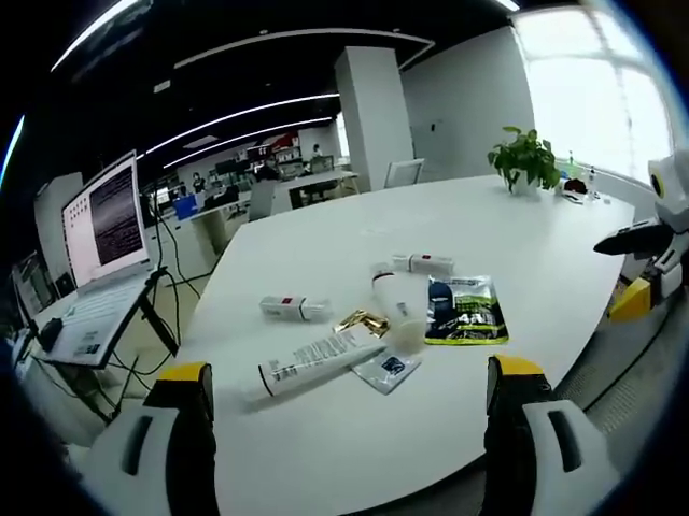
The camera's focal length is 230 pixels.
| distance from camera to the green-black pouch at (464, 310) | 30.1 centimeters |
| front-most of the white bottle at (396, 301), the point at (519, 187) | The white bottle at (396, 301) |
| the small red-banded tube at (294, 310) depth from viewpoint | 34.9 centimeters |
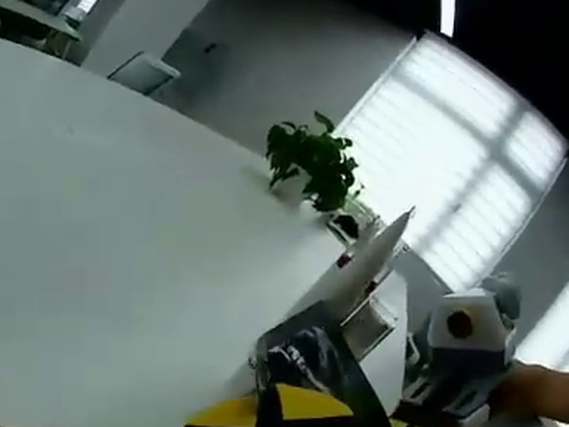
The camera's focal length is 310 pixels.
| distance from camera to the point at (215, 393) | 19.2 centimeters |
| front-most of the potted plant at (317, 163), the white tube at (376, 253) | The white tube |
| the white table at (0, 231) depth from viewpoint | 16.0 centimeters |
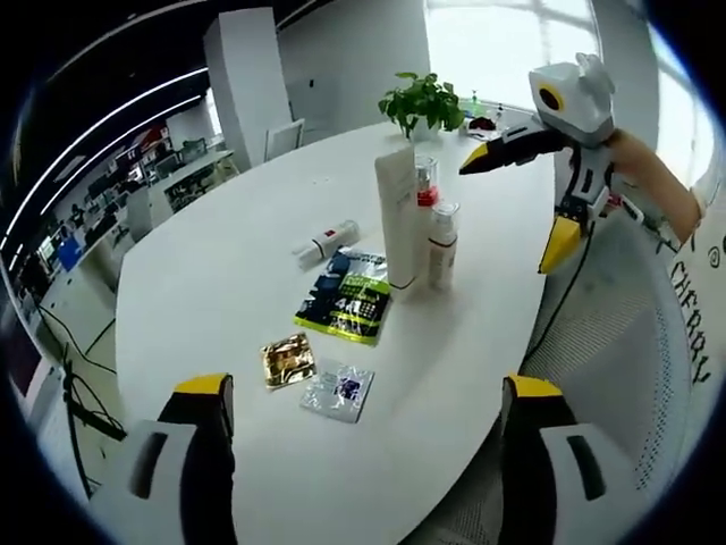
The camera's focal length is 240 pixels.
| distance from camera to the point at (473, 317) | 27.8 centimeters |
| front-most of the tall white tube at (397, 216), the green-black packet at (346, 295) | The tall white tube |
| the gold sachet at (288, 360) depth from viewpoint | 26.2 centimeters |
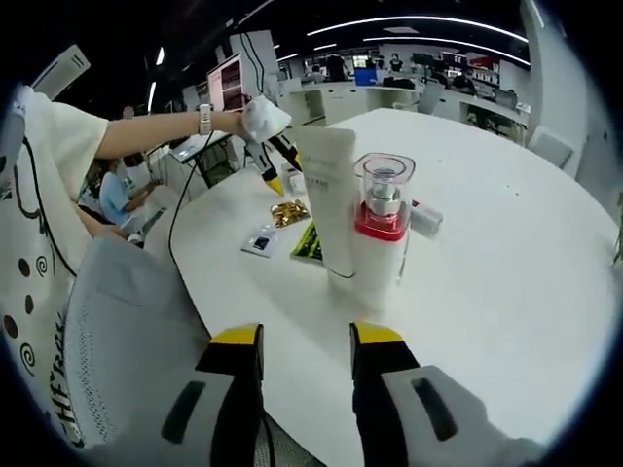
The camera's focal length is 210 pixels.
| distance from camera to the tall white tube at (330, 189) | 15.5 centimeters |
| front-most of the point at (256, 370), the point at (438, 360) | The point at (256, 370) |
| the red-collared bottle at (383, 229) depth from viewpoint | 13.5 centimeters |
